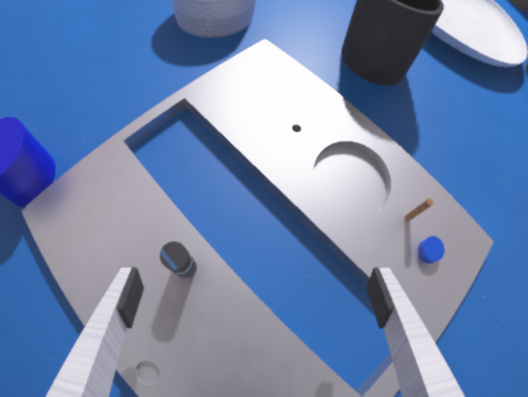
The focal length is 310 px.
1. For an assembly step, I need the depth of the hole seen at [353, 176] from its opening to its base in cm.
0.7
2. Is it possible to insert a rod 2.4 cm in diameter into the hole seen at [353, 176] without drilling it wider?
Yes.
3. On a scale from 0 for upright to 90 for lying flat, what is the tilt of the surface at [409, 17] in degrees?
0
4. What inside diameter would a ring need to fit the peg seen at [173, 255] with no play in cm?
1.2
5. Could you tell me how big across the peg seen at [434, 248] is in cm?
1.5
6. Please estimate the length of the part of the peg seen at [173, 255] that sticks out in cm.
2.9
